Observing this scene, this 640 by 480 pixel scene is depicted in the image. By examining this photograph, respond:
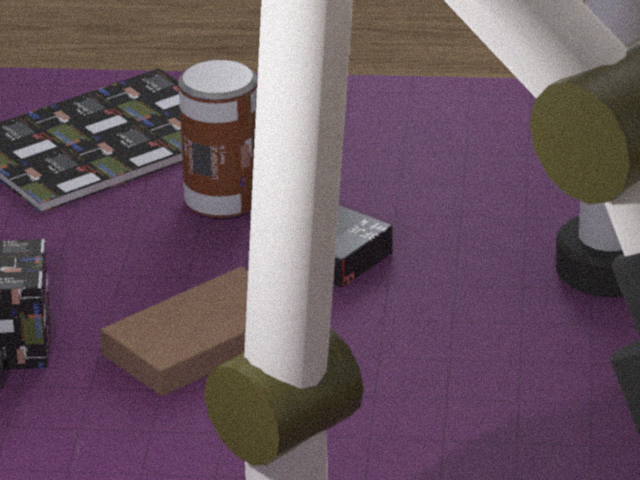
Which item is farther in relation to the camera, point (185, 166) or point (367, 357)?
point (185, 166)

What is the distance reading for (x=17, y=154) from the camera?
246.0 cm

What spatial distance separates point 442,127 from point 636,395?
102.0 centimetres

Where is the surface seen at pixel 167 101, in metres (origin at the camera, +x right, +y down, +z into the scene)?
(-0.138, -0.125, 2.539)

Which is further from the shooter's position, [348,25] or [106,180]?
[106,180]

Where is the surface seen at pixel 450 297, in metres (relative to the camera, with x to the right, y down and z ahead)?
(0.105, 0.046, 2.264)

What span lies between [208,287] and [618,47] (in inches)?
30.22

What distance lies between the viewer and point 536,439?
209.2 centimetres

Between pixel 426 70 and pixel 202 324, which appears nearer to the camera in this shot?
pixel 202 324

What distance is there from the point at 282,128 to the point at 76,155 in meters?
0.793

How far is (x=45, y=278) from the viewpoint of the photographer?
220.3 cm

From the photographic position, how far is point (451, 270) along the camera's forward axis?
2300mm

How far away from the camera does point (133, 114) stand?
2519 millimetres

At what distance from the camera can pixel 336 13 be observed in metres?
1.645

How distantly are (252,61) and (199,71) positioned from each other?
187.7cm

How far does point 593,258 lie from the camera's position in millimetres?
2245

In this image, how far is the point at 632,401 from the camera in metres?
1.511
